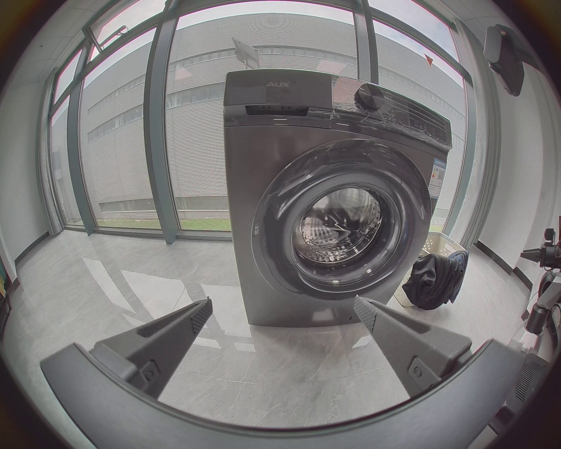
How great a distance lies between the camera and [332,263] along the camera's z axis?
48.5 centimetres

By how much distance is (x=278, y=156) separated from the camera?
290 millimetres

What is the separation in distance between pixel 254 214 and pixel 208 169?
0.914 metres

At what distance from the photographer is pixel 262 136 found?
10.68 inches

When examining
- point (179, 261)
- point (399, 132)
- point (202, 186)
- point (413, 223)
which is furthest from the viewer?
point (202, 186)

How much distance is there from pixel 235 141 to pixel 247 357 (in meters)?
0.691

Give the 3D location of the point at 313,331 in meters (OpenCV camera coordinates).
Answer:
(0.141, 0.460, 0.560)

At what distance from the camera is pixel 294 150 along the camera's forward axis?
0.930 ft

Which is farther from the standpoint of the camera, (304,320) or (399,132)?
(304,320)

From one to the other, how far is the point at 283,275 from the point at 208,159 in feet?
3.190

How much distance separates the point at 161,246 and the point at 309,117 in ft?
4.505

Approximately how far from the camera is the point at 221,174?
1.026m

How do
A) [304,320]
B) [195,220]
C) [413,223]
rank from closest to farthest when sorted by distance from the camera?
[413,223]
[304,320]
[195,220]

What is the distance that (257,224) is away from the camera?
12.67 inches

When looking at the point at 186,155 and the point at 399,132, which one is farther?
the point at 186,155

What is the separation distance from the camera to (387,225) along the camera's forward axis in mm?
369

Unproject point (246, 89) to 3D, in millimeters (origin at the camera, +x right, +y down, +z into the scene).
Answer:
(-63, -254, 226)

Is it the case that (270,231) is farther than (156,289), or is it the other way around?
(156,289)

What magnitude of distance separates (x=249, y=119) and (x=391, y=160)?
30.0 centimetres

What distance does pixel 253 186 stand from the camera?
31.9cm

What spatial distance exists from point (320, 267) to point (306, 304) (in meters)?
0.140

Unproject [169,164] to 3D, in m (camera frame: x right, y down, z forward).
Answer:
(-0.854, -0.457, 0.969)

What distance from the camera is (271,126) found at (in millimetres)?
262
